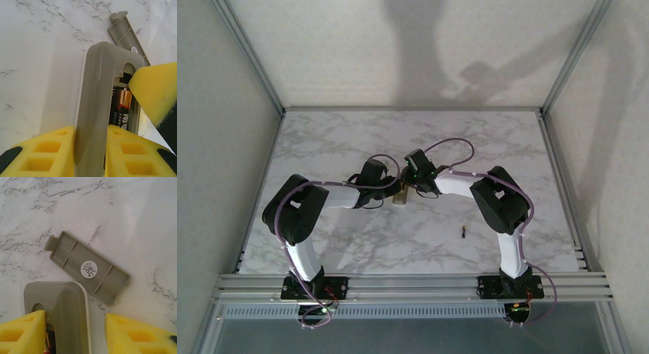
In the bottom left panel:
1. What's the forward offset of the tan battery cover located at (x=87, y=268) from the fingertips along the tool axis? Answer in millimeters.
19
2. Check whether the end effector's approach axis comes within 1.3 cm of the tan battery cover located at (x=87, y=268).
no
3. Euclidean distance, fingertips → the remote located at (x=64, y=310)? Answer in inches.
0.5
